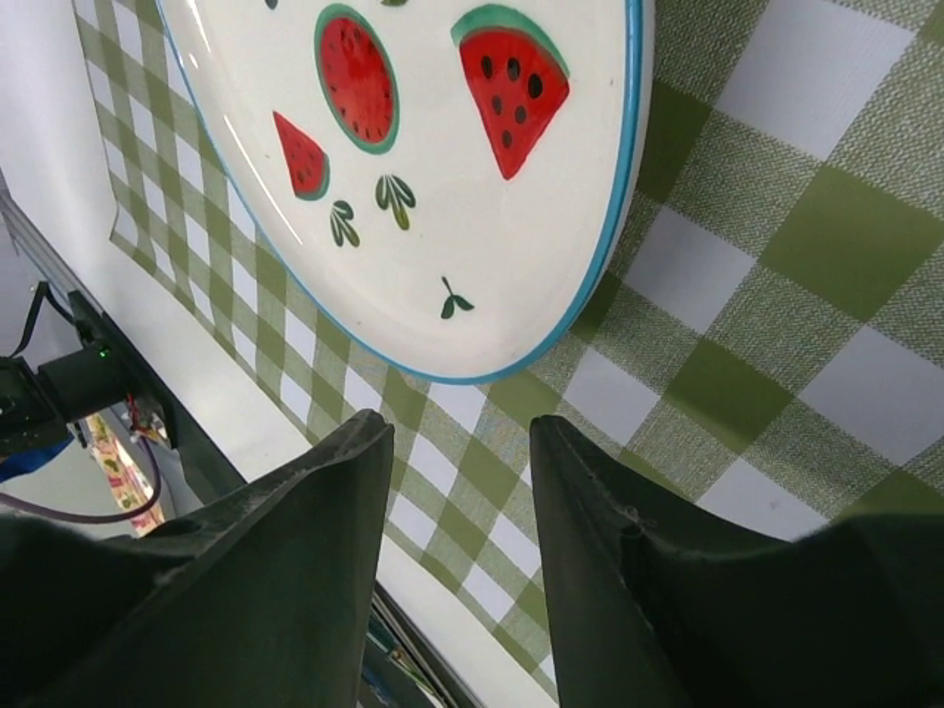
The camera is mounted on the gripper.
> Of the two sideways gaps around the cloth located at (752,357), is the gap to the left border the larger one?
Yes.
> If a marble started at the cloth located at (752,357) and rolled straight toward the right edge of the photo, would it cross the photo's centre line?
No.
